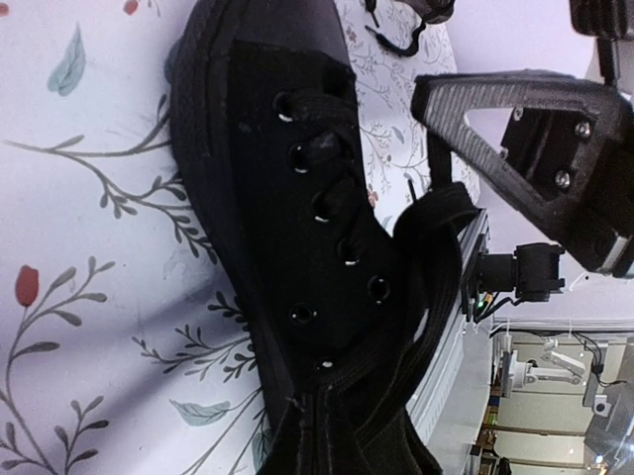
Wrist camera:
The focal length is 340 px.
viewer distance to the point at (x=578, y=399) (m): 3.116
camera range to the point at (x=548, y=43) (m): 0.461
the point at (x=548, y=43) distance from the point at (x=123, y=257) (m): 0.720
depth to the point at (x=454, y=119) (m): 0.099
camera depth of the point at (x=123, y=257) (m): 0.094
